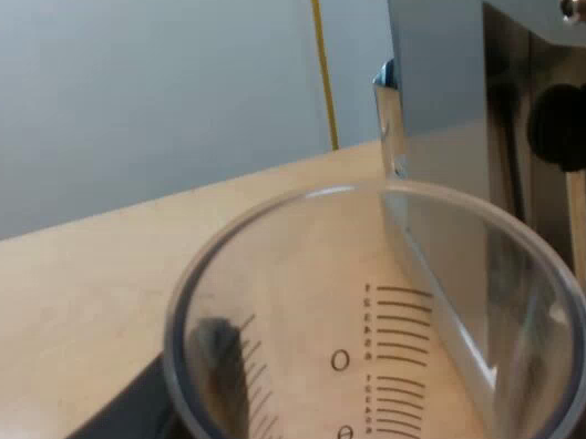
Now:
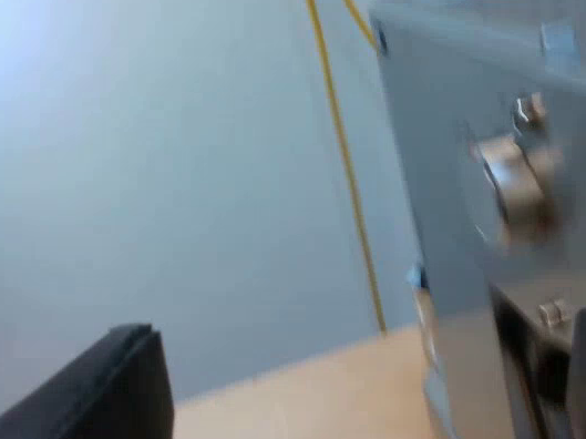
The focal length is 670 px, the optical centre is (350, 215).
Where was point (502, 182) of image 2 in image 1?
out of view
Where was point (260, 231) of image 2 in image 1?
[207, 47]
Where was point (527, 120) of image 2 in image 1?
out of view
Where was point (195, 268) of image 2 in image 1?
[133, 85]
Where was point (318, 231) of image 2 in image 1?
[272, 51]
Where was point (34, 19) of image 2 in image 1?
out of view
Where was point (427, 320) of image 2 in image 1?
[388, 124]
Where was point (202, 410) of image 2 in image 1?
[132, 219]
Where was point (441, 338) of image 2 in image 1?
[406, 125]
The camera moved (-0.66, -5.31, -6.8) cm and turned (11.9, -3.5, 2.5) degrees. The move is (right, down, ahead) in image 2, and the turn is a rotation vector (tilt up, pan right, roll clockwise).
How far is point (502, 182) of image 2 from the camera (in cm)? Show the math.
In image 1: out of view, so can't triangulate
Estimated depth ≈ 23.3 cm
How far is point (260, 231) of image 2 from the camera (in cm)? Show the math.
In image 1: (207, 47)
Lens distortion: small
Without the rotation = (207, 47) rotated by (-11.9, 3.5, -2.5) degrees = (249, 196)
Parallax in y = 196 - 231 = -35 px
Pixels from centre = 196 - 215 = -19 px
Depth = (focal length · move down - pixels from centre · move ahead) / parallax = (670 · (-5.31) - (-19) · (-6.8)) / (-35) = (-3557.7 - 129.2) / (-35) = -3686.9 / (-35) = 105.3 cm
